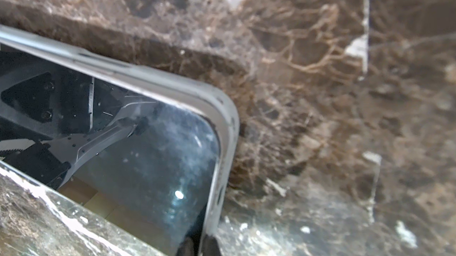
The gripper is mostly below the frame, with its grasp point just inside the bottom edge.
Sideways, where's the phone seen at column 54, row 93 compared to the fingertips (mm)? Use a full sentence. Laterally, the phone seen at column 54, row 93 lies away from the gripper tips by 54 mm to the left.
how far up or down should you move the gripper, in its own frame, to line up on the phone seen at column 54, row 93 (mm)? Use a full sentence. The gripper-frame vertical offset from the gripper line to the phone seen at column 54, row 93 comes out to 53 mm up.
